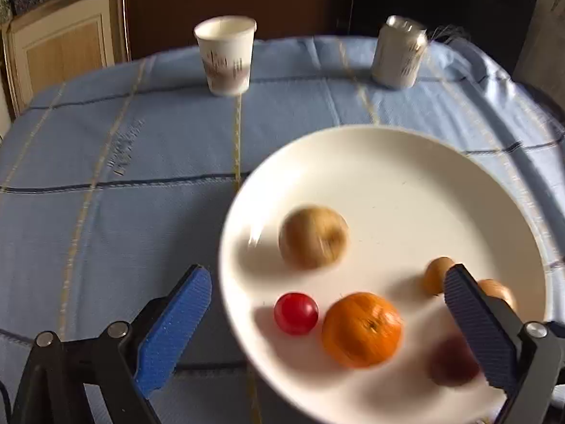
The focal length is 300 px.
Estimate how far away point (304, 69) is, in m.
0.394
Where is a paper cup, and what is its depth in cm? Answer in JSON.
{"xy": [226, 55], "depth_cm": 29.4}
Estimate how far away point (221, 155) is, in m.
0.276
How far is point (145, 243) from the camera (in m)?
0.206
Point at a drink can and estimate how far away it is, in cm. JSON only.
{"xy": [399, 52], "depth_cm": 34.7}
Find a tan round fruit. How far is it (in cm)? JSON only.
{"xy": [313, 237], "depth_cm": 17.8}
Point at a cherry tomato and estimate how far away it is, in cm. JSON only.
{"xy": [296, 313], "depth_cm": 16.3}
